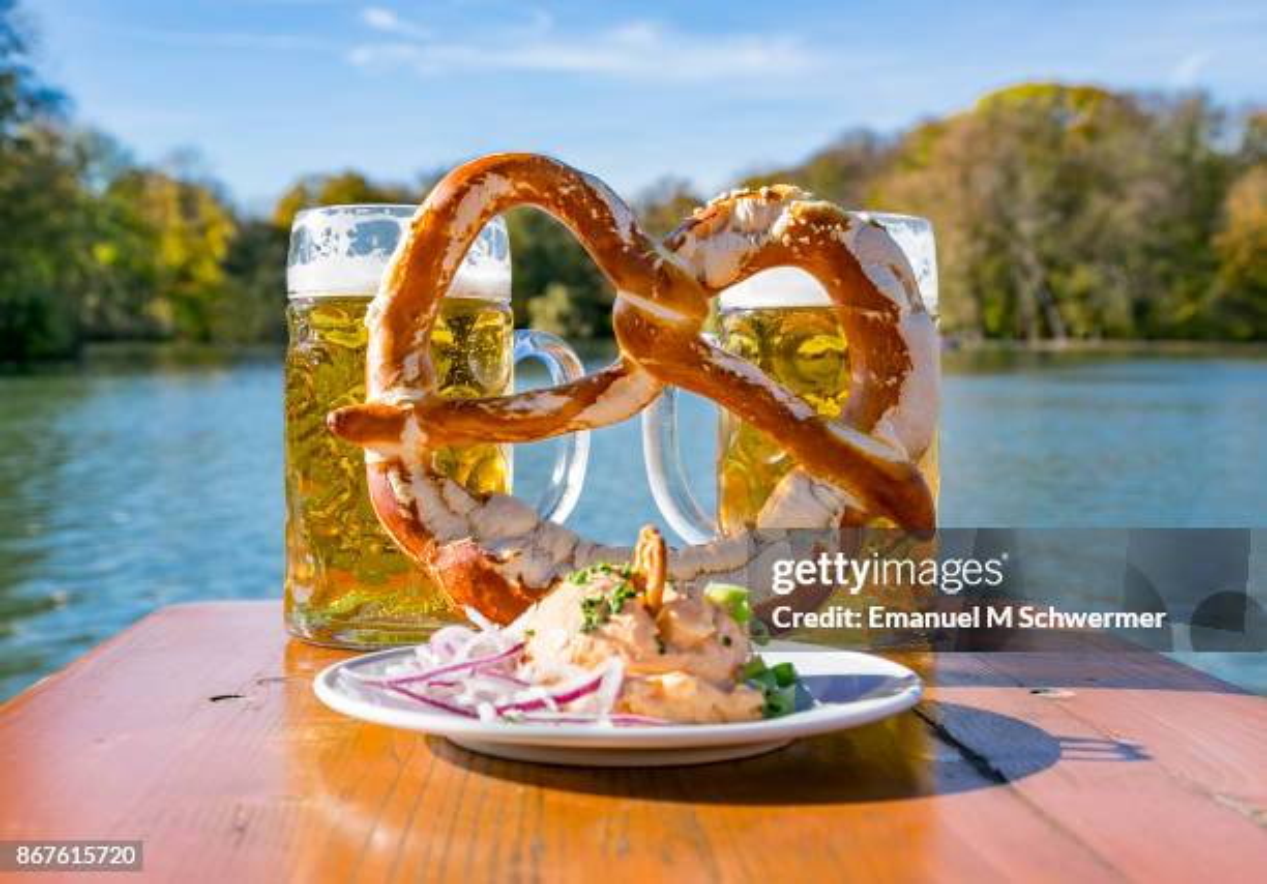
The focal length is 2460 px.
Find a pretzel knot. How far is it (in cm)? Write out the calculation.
Pixel: (646, 361)
Edge pixels: (332, 415), (932, 340)
Size in the image = sqrt((932 - 332)**2 + (415 - 340)**2) = 605 px
Real size ~ 25.4 cm
Distance = focal length * real size / size in the image = 2460 * 25.4 / 605 = 103.3 cm
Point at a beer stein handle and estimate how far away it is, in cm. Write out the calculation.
Pixel: (574, 442)
Edge pixels: (547, 332), (566, 518)
Size in the image = sqrt((566 - 547)**2 + (518 - 332)**2) = 187 px
Real size ~ 8.5 cm
Distance = focal length * real size / size in the image = 2460 * 8.5 / 187 = 111.8 cm
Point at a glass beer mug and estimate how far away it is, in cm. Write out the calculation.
Pixel: (332, 375)
Edge pixels: (357, 644), (410, 205)
Size in the image = sqrt((410 - 357)**2 + (644 - 205)**2) = 442 px
Real size ~ 20.0 cm
Distance = focal length * real size / size in the image = 2460 * 20.0 / 442 = 111.3 cm
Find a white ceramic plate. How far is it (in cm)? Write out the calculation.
Pixel: (653, 742)
Edge pixels: (321, 700), (918, 700)
Size in the image = 918 - 321 = 597 px
Real size ~ 21.1 cm
Distance = focal length * real size / size in the image = 2460 * 21.1 / 597 = 86.9 cm
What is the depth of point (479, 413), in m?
1.021
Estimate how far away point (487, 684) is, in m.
0.895
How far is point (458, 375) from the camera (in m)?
1.100
